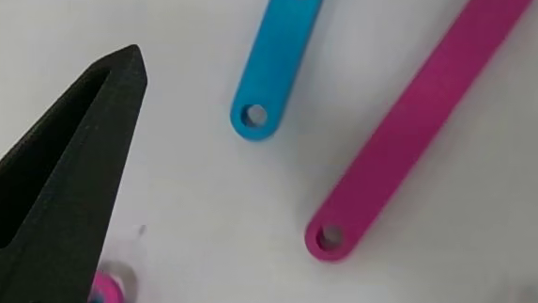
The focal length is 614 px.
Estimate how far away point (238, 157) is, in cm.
22.3
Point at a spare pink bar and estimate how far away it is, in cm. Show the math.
Pixel: (424, 104)
Opposite edges: (402, 93), (443, 123)
Apparent span = √((443 - 402)² + (123 - 93)²) = 51 px
Real span ≈ 1.7 cm
Distance = focal length × real span / apparent span = 614 × 1.7 / 51 = 20.5 cm
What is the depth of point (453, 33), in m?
0.213
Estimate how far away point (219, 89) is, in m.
0.229
